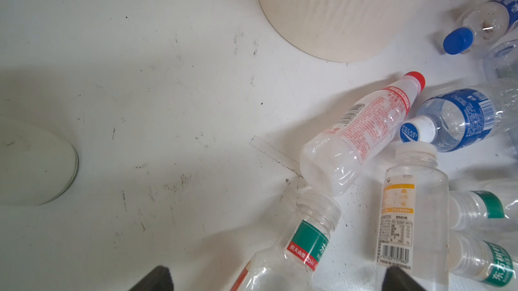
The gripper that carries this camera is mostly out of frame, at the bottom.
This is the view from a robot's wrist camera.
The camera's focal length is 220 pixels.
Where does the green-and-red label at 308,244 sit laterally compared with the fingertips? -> Right 27 mm
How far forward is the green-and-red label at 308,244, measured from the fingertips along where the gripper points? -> 69 mm
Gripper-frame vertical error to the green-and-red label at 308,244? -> Down 54 mm
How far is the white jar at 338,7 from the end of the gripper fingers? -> 240 mm
